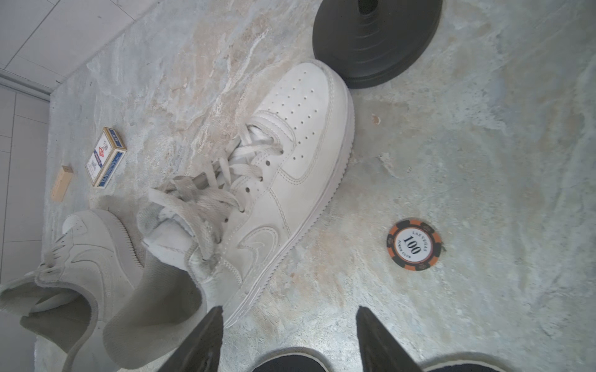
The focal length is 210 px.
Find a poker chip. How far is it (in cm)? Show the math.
Location: (413, 245)
Endpoints: (404, 268), (423, 221)
Apparent size = sqrt((423 - 404)^2 + (268 - 221)^2) = 51 px
Real size: about 4.0 cm
Depth = focal length * real size / apparent size = 210 * 4.0 / 51 = 16.5 cm
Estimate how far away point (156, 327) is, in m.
0.177
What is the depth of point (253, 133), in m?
0.168
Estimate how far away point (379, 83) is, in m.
0.201
